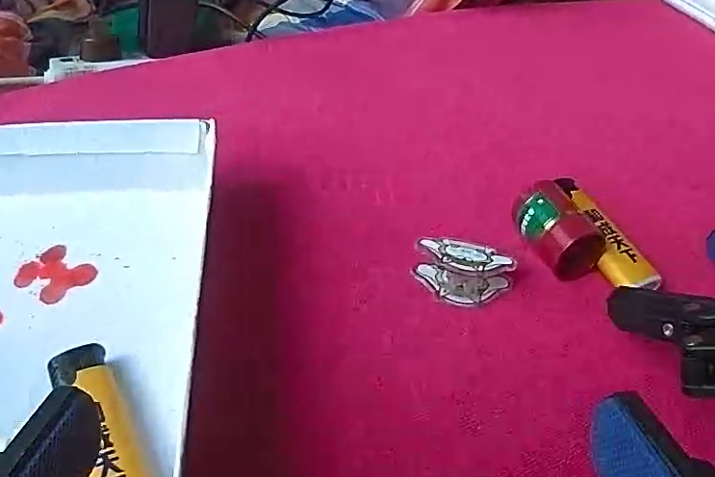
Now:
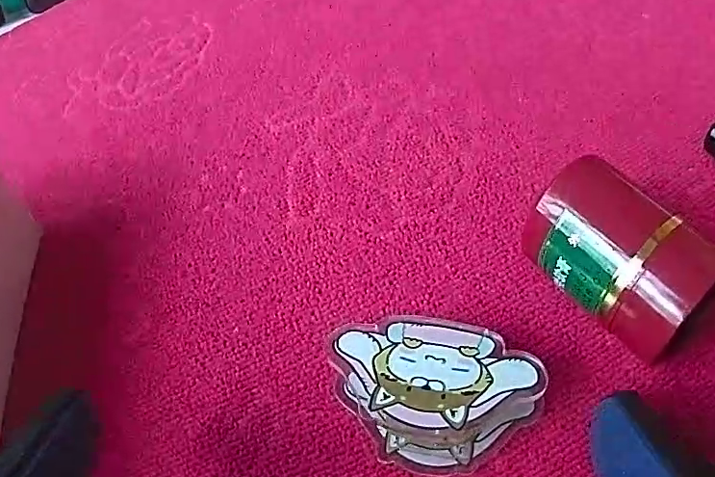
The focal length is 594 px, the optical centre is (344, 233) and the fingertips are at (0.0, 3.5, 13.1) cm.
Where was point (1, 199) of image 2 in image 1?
[216, 158]
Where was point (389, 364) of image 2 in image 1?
[445, 251]
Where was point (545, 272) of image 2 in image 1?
[517, 225]
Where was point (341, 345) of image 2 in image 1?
[423, 243]
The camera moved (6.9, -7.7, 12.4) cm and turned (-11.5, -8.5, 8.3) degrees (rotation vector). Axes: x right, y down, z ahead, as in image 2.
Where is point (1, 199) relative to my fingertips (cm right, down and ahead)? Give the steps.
In image 1: (216, 158)
Lens distortion: too large to triangulate
Depth by eye ≈ 15.0 cm
Right of the camera ≈ -9.9 cm
Down from the camera ≈ -1.0 cm
Offset = (right, down, depth) - fingertips = (-9.9, -1.0, 15.0) - (0.0, 3.5, 13.1) = (-9.9, -4.5, 1.9) cm
Would closing now pinch that exact spot? no
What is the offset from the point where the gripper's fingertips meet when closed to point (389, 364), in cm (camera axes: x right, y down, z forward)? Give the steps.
In image 1: (445, 251)
Lens distortion: small
Corrected for the turn = (445, 251) rotated by (11.5, 8.5, -8.3) degrees = (534, 107)
Disparity in y = 107 - 364 = -257 px
Pixels from centre = 107 - 233 = -126 px
Depth = (focal length · move down - pixels from centre · move ahead) / disparity = (594 · (-7.7) - (-126) · 12.4) / (-257) = (-4573.8 - (-1562.4)) / (-257) = -3011.4 / (-257) = 11.7 cm
Right of the camera = (x - centre x) · depth / focal length = (389 - 344) · 11.7 / 594 = 0.9 cm
Down from the camera = (y - centre y) · depth / focal length = (364 - 233) · 11.7 / 594 = 2.6 cm
Offset = (right, down, depth) - fingertips = (0.9, 2.6, 11.7) - (0.0, 3.5, 13.1) = (0.9, -0.9, -1.4) cm
Would closing now pinch that exact spot? maybe
